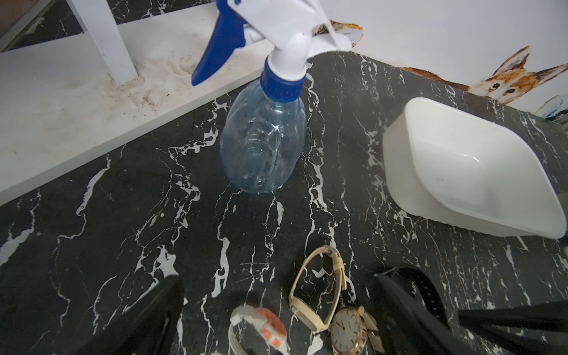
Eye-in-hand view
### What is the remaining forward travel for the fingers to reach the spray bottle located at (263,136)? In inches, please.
It's 3.5in.

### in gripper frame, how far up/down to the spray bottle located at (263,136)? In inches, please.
Shift 1.7in up.

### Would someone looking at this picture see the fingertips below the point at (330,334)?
No.

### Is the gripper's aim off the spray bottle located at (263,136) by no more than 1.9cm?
No

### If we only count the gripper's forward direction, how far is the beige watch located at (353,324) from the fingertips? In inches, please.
I'd say 1.6in.

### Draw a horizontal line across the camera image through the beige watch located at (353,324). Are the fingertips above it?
Yes.

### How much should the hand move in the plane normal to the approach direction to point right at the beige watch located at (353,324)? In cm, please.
Move the gripper 7.0cm to the right and 11.1cm down.

